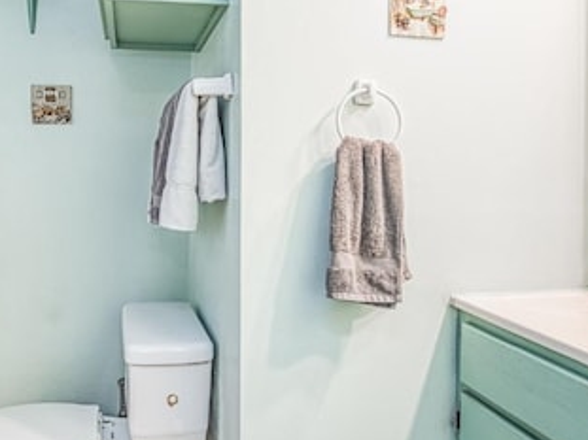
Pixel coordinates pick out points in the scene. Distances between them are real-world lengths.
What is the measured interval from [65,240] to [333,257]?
4.04 ft

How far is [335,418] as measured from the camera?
1.43m

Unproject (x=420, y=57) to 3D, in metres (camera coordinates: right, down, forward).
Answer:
(0.30, -0.39, 1.41)

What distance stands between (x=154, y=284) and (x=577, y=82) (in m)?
1.54

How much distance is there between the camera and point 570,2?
152 cm

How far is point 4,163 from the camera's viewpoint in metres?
2.01

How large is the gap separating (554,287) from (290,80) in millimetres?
856

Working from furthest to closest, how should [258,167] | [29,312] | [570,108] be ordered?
[29,312] → [570,108] → [258,167]

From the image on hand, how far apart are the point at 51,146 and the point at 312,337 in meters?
1.26

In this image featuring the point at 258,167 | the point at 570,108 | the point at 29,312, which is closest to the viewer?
the point at 258,167

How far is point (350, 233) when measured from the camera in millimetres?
1298

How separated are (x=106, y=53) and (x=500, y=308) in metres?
1.56

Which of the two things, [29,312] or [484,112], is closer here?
[484,112]

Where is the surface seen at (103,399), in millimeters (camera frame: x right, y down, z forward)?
(-722, 665, 2189)

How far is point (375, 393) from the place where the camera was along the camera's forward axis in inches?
57.3

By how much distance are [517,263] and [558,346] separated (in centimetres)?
41

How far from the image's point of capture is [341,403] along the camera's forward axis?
1430mm

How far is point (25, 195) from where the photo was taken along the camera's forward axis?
2042mm

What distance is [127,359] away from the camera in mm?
1634

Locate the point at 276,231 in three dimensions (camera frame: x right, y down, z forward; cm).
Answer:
(-4, 2, 134)

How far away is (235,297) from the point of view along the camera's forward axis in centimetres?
138

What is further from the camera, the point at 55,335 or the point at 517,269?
the point at 55,335

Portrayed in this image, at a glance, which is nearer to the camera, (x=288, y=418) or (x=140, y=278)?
(x=288, y=418)
